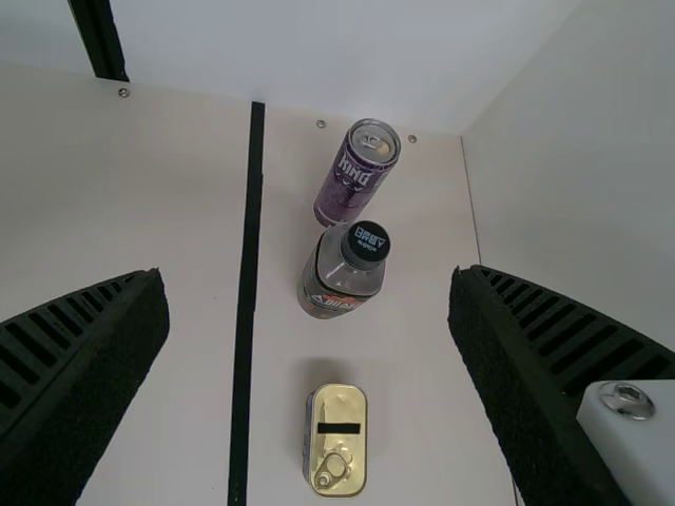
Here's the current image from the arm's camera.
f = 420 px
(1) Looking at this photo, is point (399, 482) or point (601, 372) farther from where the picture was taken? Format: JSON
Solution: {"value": "point (399, 482)"}
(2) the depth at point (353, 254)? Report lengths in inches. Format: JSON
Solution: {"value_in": 13.5}
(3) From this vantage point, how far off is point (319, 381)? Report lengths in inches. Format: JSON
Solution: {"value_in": 18.0}
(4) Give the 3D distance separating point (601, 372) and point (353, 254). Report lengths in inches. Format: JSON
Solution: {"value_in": 10.9}
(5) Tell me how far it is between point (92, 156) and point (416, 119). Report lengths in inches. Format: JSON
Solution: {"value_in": 17.1}
